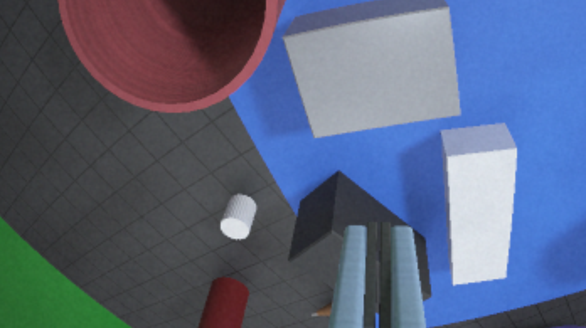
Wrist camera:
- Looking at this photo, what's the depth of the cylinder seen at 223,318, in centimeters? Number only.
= 31.3
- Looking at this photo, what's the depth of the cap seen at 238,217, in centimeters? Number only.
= 26.6
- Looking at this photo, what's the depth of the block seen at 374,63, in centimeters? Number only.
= 17.6
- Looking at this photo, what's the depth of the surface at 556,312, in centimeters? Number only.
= 31.9
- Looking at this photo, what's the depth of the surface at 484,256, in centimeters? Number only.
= 24.6
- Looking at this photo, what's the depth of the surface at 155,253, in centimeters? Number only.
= 34.2
